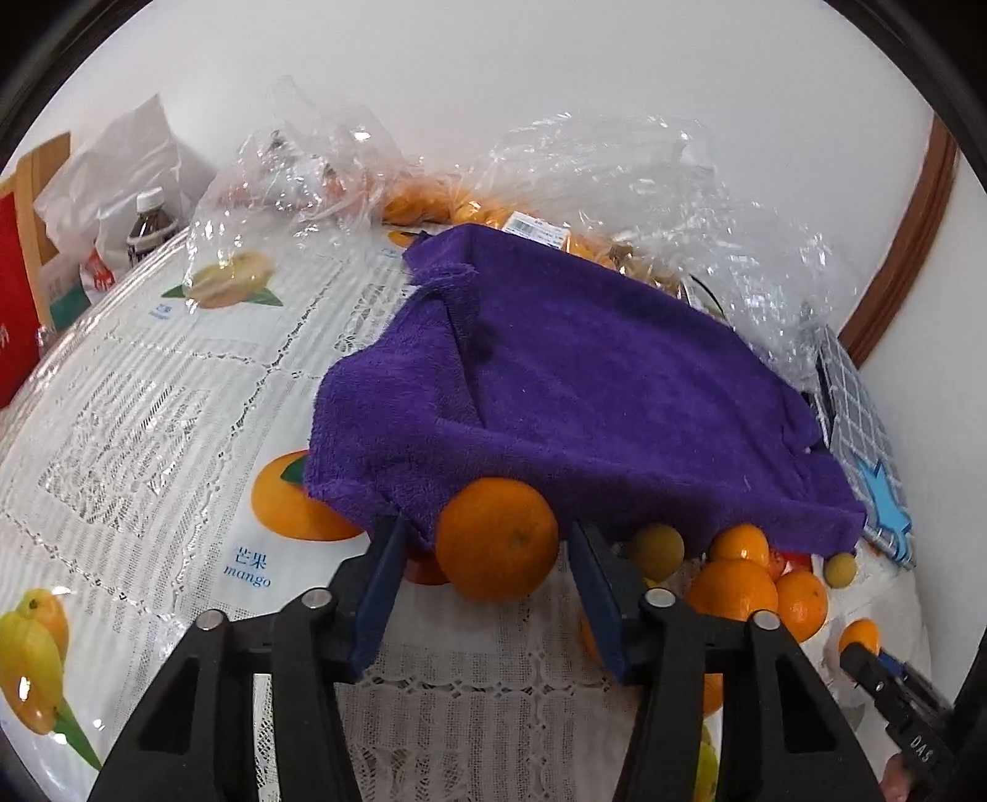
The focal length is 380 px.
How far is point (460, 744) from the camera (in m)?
0.085
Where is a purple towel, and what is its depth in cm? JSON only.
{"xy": [556, 376], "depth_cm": 21.0}
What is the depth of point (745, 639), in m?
0.060
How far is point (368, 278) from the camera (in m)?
0.232
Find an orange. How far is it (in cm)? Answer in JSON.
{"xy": [497, 540], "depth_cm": 10.6}
